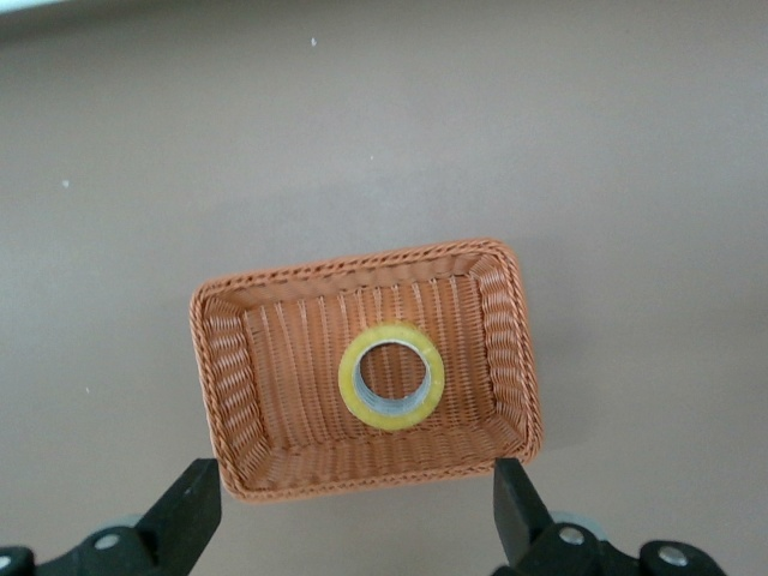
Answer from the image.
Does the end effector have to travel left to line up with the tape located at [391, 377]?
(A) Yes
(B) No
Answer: B
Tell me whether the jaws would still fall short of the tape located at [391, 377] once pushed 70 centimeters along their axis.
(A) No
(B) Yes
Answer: A
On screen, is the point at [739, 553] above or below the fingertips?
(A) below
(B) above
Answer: A
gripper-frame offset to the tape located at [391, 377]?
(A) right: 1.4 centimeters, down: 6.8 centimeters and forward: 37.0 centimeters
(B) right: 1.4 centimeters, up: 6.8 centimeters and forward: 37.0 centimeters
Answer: A
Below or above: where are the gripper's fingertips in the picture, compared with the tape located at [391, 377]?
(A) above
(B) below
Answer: B
